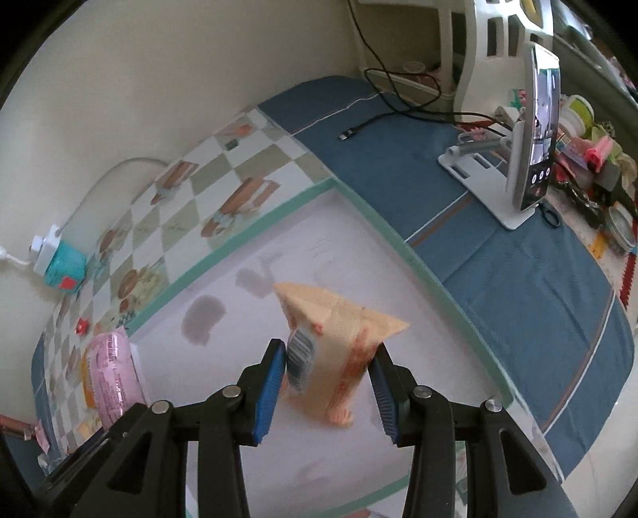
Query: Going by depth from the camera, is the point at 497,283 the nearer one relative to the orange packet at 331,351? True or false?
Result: false
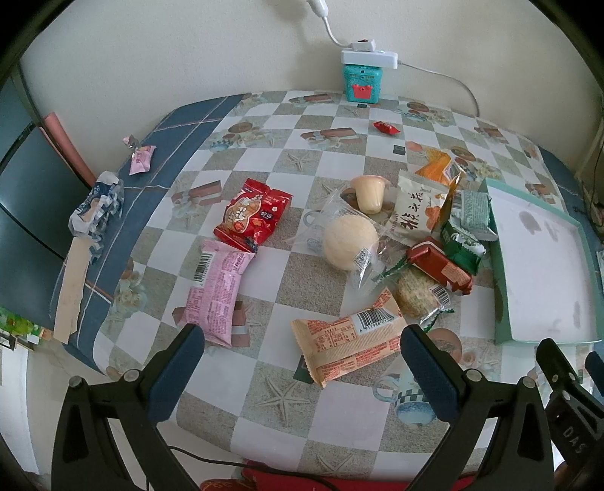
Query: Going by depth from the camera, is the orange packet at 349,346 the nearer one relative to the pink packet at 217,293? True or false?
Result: true
